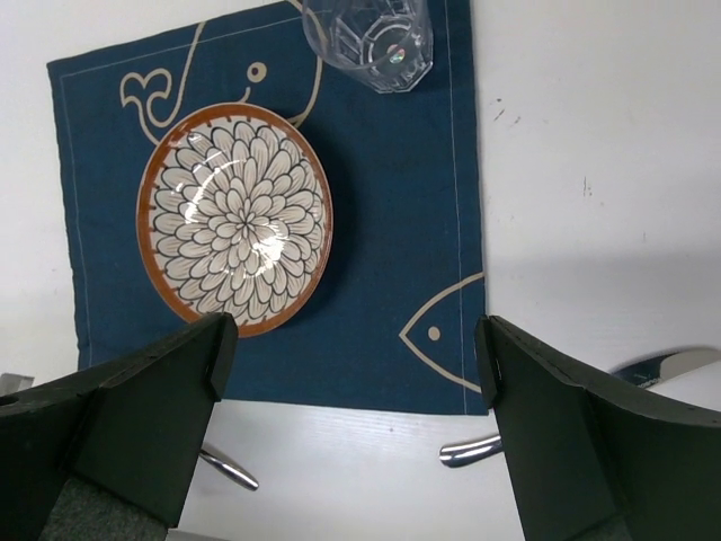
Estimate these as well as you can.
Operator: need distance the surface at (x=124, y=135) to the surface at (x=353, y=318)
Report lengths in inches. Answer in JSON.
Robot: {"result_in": 12.3}
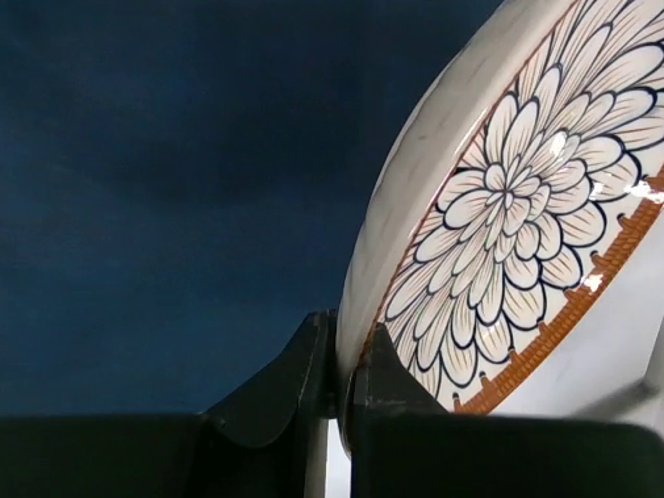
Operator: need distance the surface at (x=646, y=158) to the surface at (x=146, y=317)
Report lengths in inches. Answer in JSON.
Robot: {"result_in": 9.7}
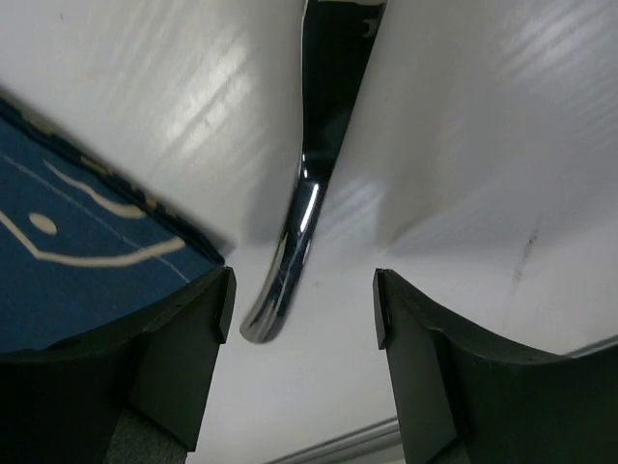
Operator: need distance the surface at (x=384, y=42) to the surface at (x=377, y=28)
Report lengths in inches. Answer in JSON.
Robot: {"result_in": 0.2}
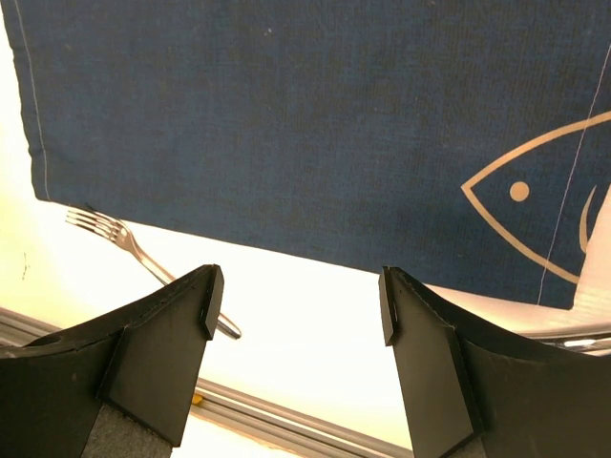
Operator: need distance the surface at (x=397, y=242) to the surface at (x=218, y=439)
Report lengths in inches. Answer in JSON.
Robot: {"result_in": 11.4}
